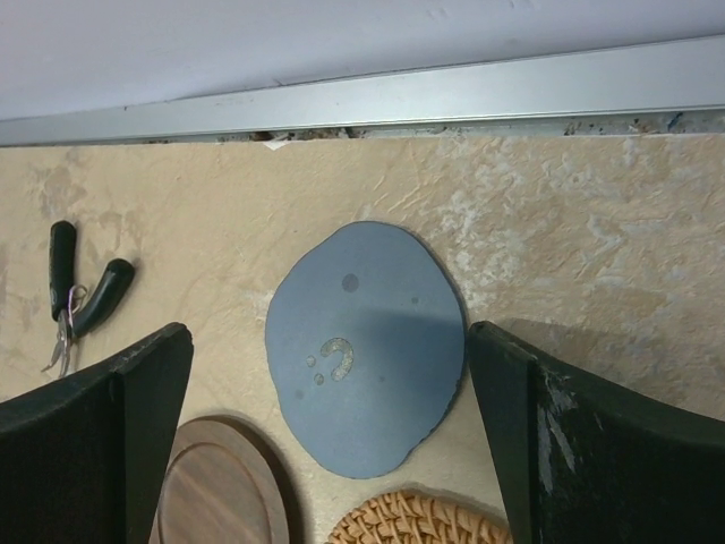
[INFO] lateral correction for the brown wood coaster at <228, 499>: 4.2 cm to the left
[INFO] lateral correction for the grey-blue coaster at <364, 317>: 1.2 cm to the right
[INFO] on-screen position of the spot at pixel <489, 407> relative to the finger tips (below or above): below
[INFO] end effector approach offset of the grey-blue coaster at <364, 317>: 1.8 cm
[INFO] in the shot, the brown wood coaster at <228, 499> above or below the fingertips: below
